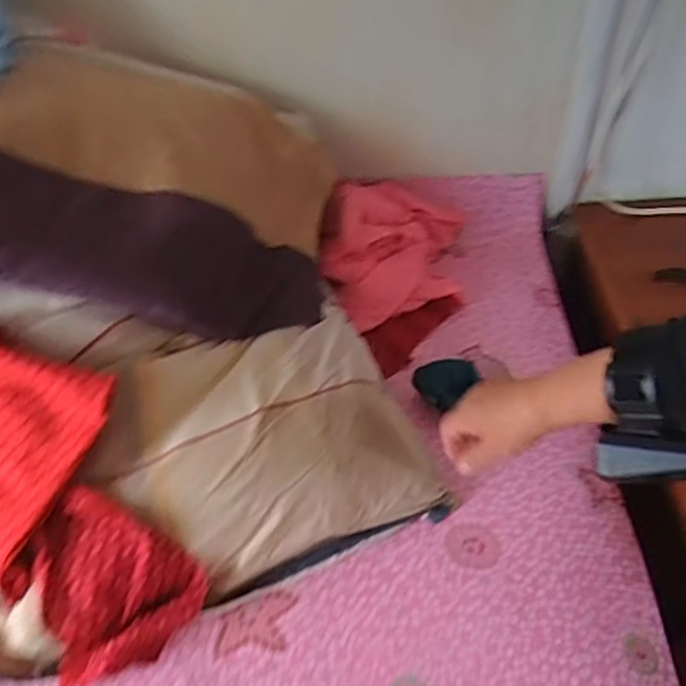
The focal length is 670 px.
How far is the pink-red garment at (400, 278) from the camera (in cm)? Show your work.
Endpoints: (388, 181), (388, 377)
Real size ≈ 24.9 cm
Size in the image = 377 - 181 = 196 px
Distance = focal length · real size / size in the image = 670 · 24.9 / 196 = 85.1 cm
